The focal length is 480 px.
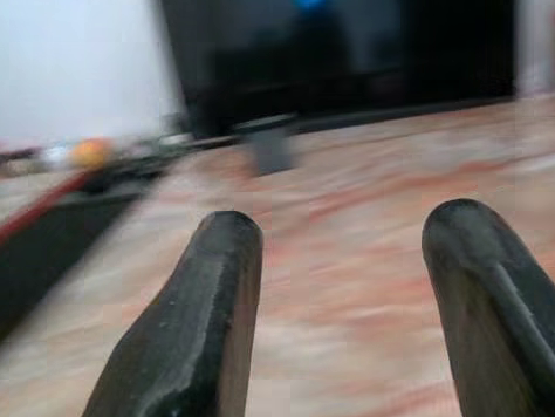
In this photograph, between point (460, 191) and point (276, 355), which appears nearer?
point (276, 355)

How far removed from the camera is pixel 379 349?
28.5 cm

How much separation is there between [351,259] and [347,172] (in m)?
0.265

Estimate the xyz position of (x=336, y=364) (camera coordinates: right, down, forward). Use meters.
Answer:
(0.036, 0.093, 0.280)

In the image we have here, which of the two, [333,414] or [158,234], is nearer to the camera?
[333,414]

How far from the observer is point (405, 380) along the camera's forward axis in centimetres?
25.6

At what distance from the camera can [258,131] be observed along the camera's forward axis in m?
0.715

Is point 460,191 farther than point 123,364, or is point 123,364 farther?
point 460,191

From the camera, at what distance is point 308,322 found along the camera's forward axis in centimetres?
32.5

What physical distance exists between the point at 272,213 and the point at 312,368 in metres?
0.275

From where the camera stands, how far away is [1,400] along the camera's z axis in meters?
0.313

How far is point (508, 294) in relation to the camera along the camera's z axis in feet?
0.217

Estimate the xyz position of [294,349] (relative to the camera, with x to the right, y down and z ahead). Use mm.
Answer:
(11, 90, 300)

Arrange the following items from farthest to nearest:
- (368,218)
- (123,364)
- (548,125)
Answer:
1. (548,125)
2. (368,218)
3. (123,364)

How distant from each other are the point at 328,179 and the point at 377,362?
14.93 inches

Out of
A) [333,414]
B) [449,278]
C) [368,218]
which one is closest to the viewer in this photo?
[449,278]

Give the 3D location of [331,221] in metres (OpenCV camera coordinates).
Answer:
(0.057, 0.015, 0.487)

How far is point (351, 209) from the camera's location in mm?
513

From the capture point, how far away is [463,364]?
83mm

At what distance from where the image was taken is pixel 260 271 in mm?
103

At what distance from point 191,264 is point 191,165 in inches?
31.31

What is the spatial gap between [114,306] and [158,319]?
1.186ft

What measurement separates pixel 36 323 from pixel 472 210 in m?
0.397
